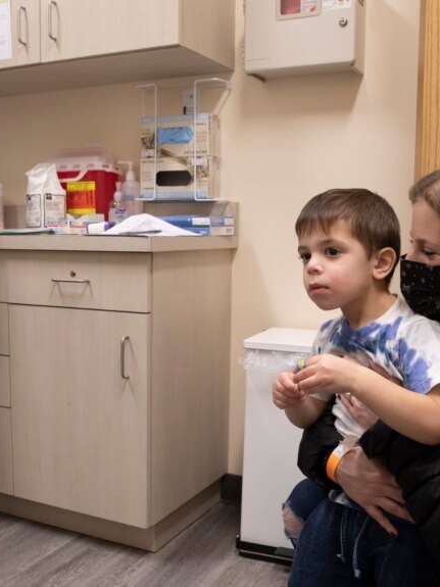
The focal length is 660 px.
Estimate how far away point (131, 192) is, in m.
2.234
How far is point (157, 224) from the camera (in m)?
1.824
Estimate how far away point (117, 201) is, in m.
2.234
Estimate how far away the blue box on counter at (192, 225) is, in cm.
201.4
